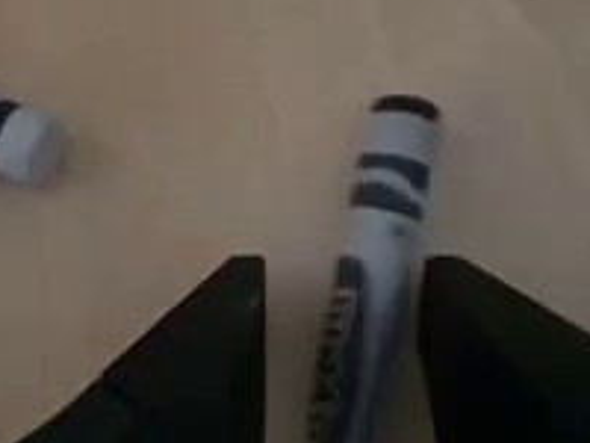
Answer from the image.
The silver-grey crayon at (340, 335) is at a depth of 10 cm.
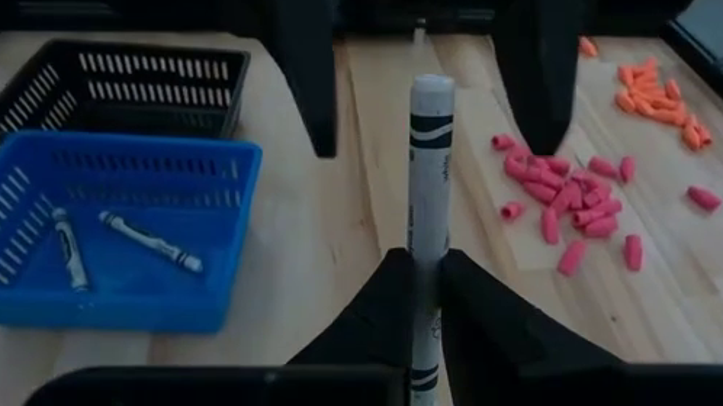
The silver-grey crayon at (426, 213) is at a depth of 10 cm.
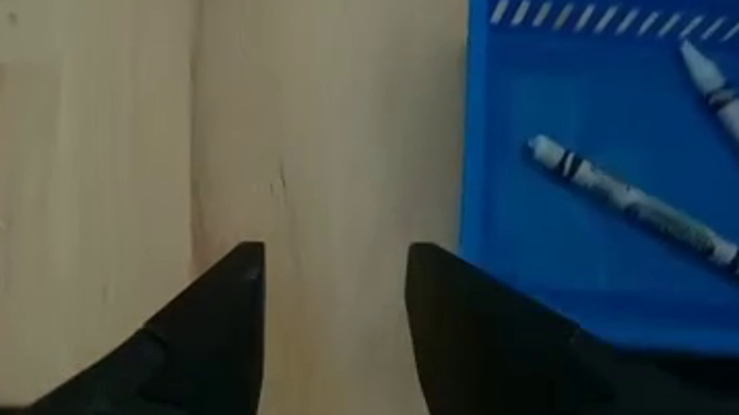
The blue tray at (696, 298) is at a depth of 23 cm.
